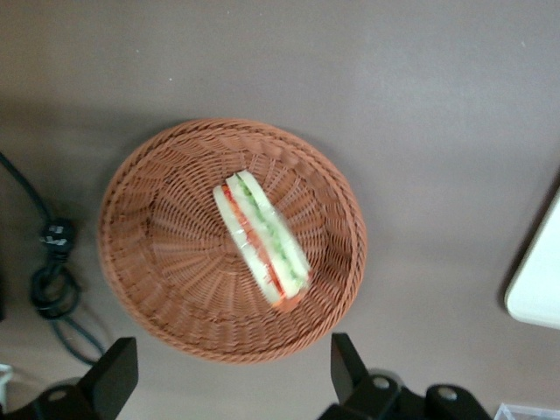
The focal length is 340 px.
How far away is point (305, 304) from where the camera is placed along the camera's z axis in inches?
16.78

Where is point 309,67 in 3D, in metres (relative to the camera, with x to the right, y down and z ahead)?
(0.028, -0.155, 0.358)

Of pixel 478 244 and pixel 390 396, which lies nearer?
pixel 390 396

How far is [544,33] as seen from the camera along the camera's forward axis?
13.61 inches

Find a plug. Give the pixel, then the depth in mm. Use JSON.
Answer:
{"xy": [54, 262], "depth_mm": 420}

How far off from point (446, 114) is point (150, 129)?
1.084ft

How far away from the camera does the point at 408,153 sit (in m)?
0.39

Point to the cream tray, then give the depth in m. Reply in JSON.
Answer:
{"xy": [538, 280], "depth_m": 0.435}

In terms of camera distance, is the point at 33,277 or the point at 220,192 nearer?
the point at 220,192

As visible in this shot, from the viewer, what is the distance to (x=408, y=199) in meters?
0.41

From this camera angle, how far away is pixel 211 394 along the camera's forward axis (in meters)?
0.51

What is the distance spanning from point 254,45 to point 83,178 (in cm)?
25.0

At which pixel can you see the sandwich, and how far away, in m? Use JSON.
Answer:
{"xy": [262, 238], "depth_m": 0.324}

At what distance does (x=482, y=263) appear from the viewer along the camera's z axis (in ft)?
1.42

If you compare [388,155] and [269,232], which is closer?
[269,232]

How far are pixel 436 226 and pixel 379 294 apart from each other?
0.377 ft

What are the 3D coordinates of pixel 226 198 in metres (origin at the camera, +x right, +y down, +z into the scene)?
(-0.059, -0.017, 0.357)

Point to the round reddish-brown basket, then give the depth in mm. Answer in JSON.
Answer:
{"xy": [167, 262], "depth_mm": 423}

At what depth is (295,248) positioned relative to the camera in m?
0.32

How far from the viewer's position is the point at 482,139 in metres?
0.38

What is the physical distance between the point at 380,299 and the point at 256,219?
0.731ft
